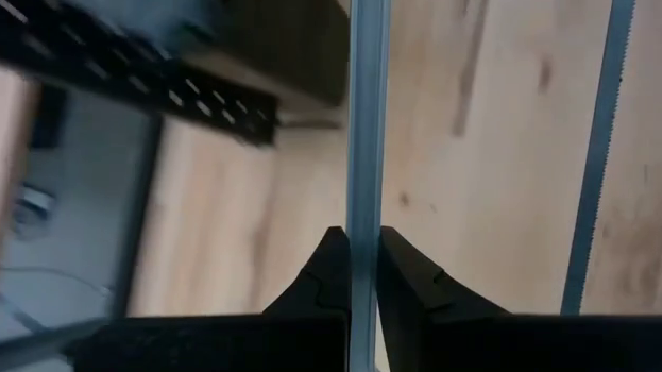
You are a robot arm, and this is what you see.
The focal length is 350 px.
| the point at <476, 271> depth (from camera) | 10 inches. |
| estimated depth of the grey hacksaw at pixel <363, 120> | 4 inches. |
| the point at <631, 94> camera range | 9 inches. |
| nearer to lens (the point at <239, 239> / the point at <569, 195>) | The point at <569, 195>. |
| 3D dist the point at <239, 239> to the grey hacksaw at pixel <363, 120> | 12 inches. |
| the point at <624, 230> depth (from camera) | 9 inches. |
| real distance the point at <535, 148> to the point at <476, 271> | 4 inches. |
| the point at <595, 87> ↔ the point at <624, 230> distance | 4 inches. |
